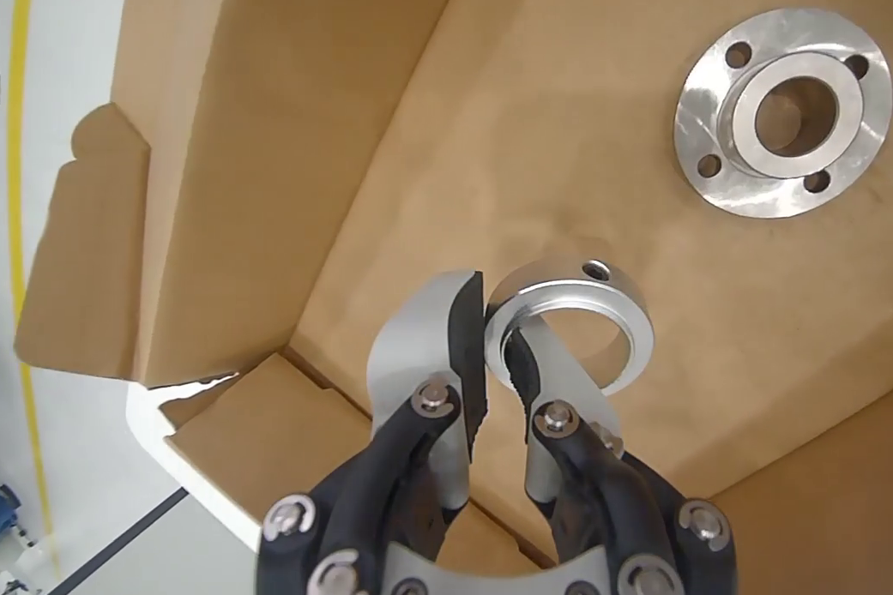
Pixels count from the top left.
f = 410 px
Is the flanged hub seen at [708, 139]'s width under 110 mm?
Yep
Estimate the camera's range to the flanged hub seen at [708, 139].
119 mm
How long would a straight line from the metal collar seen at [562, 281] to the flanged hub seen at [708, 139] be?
65 mm
